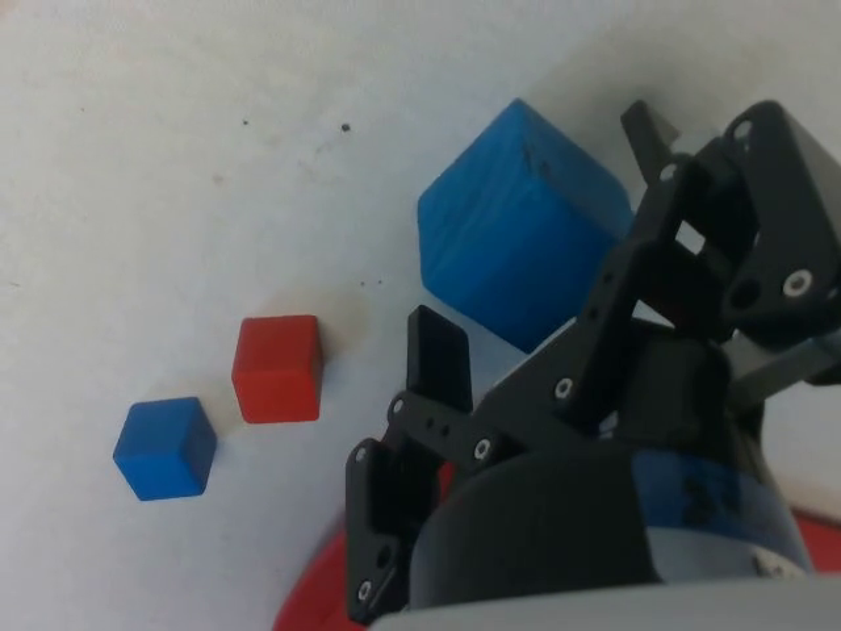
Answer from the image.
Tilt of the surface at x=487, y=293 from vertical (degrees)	87°
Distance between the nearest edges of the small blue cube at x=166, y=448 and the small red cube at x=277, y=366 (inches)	1.3 inches
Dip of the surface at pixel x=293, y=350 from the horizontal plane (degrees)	90°
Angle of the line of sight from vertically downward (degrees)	42°
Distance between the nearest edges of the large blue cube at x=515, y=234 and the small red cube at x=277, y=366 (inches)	2.6 inches
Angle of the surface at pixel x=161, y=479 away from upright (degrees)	87°
